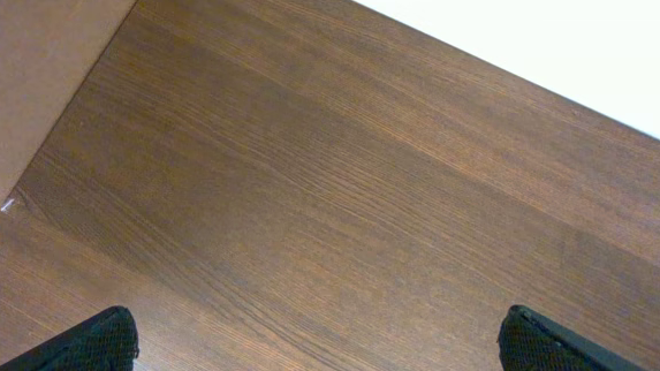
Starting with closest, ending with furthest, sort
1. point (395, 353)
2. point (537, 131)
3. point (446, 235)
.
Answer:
point (395, 353), point (446, 235), point (537, 131)

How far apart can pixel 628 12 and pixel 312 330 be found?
18.40 inches

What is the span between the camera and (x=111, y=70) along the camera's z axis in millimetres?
466

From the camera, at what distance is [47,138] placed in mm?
447

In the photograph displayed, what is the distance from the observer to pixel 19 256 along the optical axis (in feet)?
1.380

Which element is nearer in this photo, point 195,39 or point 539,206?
point 539,206

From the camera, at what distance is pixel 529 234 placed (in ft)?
1.448

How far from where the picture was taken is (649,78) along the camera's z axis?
0.440 meters

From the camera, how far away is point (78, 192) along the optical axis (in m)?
0.436

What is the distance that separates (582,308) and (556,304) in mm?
29

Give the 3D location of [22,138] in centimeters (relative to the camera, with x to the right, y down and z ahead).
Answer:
(-37.6, -5.7, 44.6)

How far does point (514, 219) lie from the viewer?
444mm

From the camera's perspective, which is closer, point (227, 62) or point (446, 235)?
point (446, 235)

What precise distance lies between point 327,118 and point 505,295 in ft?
0.961

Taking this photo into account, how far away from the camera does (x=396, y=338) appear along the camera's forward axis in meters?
0.415

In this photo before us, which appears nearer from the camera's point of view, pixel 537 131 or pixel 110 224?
pixel 110 224

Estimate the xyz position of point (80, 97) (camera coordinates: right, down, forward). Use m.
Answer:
(-0.312, -0.110, 0.458)

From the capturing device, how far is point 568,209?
17.66 inches

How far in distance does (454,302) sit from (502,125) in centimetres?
22.4

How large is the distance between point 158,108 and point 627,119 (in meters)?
0.581

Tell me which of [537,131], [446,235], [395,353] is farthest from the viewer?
[537,131]

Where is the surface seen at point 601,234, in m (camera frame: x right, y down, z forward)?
(0.322, 0.058, 0.444)

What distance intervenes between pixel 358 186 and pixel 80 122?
0.351m
